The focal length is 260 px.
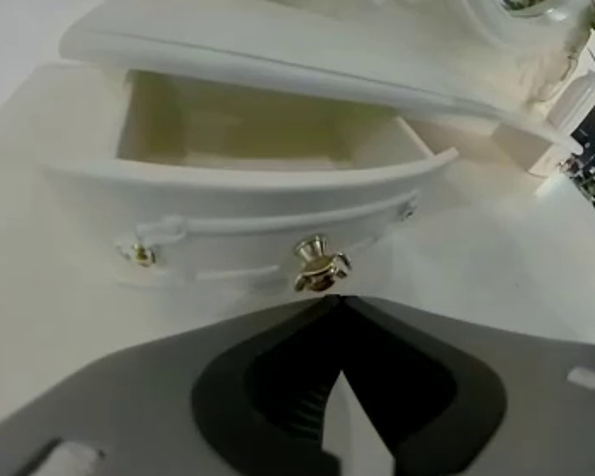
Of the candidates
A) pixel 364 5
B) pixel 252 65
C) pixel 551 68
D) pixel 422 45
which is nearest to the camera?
pixel 252 65

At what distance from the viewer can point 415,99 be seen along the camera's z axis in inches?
4.59

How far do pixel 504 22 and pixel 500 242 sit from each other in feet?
0.87

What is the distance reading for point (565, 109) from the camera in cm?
27.0

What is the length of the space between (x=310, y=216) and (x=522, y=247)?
0.26 m

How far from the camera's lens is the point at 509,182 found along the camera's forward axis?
288mm

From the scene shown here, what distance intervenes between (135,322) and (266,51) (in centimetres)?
13.6

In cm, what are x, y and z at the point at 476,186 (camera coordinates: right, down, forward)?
(21.3, -5.4, 25.6)

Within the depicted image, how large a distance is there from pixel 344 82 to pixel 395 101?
0.04m

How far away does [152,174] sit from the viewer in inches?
3.15

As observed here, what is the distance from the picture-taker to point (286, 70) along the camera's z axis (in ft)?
0.28

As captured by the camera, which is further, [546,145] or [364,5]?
[546,145]

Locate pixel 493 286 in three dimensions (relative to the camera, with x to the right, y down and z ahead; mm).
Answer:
(160, 48, 180)

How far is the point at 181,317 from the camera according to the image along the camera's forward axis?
12.8 centimetres

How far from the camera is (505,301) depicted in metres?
0.17

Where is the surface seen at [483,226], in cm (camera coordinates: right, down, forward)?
(18.4, -0.4, 21.8)

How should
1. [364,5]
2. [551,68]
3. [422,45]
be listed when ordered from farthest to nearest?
[551,68]
[422,45]
[364,5]

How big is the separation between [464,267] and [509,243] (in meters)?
0.09

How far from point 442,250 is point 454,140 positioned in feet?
0.74

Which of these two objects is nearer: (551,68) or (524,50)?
(524,50)

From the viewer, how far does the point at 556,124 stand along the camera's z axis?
29.1 centimetres

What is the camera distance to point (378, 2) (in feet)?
0.53
